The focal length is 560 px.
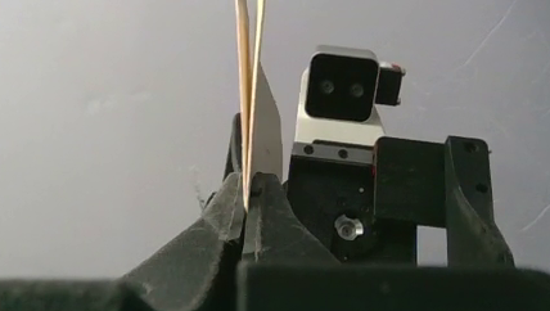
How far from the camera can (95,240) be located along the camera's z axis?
798mm

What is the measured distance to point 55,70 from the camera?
751mm

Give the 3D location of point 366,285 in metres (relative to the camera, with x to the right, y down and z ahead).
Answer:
(0.006, 0.008, 0.035)

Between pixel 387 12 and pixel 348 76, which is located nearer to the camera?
pixel 348 76

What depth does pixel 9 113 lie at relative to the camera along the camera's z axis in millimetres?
773

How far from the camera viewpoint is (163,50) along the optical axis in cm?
72.6

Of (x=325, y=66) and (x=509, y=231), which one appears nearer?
(x=325, y=66)

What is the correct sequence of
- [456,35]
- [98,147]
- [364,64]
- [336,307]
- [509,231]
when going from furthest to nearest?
[98,147]
[509,231]
[456,35]
[364,64]
[336,307]

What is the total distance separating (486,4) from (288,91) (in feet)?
0.870

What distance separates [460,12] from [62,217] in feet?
1.980

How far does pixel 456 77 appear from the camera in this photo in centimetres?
68.6

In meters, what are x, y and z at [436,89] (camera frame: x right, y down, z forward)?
(0.202, -0.083, 0.692)

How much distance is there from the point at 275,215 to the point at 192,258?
2.6 cm

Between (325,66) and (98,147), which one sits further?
(98,147)

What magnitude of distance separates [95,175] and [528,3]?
60.5 centimetres

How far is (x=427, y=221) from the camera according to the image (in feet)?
0.981

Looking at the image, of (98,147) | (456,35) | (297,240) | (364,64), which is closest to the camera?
(297,240)

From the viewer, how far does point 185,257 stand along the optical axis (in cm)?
8.9

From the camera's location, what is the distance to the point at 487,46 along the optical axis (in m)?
0.673

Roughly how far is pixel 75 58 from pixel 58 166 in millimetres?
154

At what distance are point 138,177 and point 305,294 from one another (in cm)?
76.0

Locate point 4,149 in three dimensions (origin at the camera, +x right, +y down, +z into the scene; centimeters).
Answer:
(-38.1, -0.9, 78.6)

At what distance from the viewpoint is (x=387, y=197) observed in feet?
0.996
